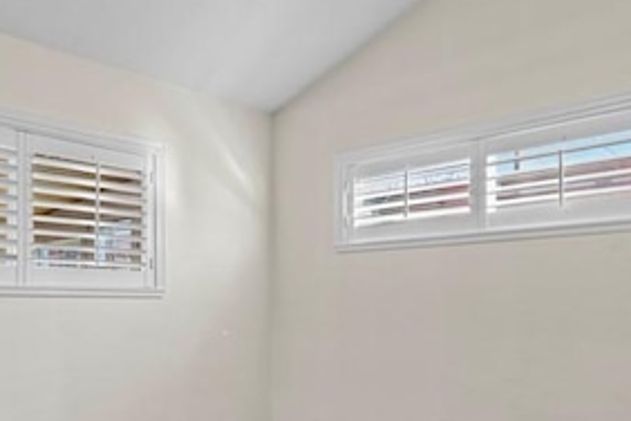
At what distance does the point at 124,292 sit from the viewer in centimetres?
361

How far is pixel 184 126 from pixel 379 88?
46.7 inches

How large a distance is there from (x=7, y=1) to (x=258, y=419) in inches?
117

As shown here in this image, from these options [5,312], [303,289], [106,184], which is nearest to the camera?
[5,312]

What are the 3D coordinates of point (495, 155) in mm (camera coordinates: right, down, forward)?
(903, -260, 3810)

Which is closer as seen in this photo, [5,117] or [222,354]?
[5,117]

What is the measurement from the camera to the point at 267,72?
14.0 feet

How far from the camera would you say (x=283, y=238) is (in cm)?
461

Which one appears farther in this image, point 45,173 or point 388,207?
point 388,207

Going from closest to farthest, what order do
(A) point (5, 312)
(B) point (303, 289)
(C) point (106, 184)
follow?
(A) point (5, 312), (C) point (106, 184), (B) point (303, 289)

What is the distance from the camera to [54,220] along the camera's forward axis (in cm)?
332

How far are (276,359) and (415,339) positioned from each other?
1.07 metres

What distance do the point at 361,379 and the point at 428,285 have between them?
28.3 inches

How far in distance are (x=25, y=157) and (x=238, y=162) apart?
1562 mm

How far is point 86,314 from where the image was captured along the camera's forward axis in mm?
3415

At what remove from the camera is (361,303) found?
417 centimetres

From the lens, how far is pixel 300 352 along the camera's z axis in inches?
174

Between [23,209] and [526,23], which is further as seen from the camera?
[526,23]

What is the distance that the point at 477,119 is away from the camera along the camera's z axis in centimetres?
387

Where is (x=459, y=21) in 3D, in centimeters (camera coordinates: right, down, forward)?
(74, -99, 401)

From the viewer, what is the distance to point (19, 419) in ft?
9.93

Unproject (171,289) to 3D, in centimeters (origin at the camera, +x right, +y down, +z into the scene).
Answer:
(-87, 48, 390)

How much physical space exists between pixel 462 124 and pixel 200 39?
4.90ft
